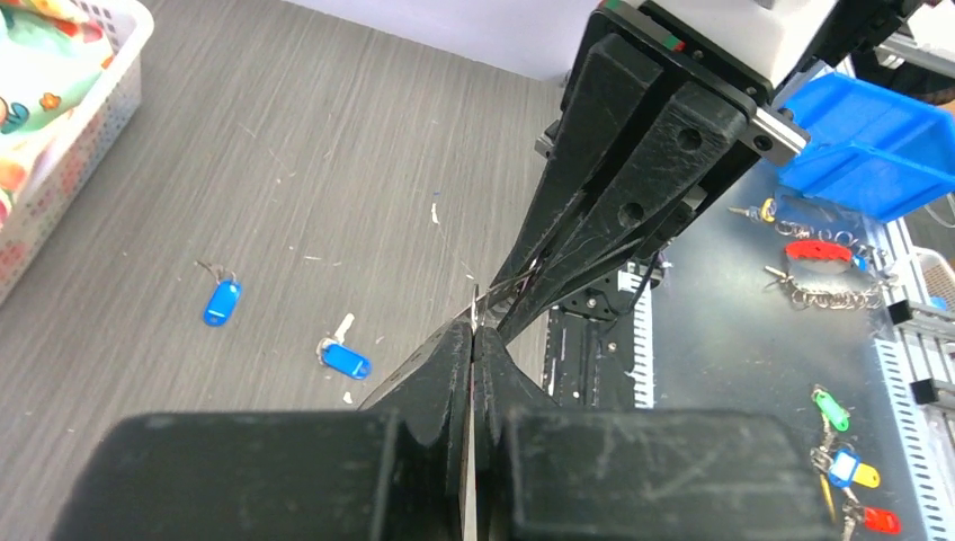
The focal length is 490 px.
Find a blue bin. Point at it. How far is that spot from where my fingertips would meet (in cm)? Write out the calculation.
Where the fingertips would meet: pixel (469, 332), depth ≈ 14.9 cm
Blue bin: pixel (873, 163), depth ≈ 67.3 cm
Forward = object depth - fingertip depth = 67.3 - 14.9 = 52.4 cm
Right of the fingertips ≈ 55.7 cm
Down from the fingertips ≈ -17.1 cm
Total distance = √(forward² + right² + down²) = √(52.4² + 55.7² + (-17.1)²) = 78.4 cm
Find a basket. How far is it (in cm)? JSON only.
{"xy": [71, 158], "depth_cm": 43.2}
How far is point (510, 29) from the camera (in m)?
0.69
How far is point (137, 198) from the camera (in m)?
0.50
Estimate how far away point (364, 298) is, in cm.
51.1
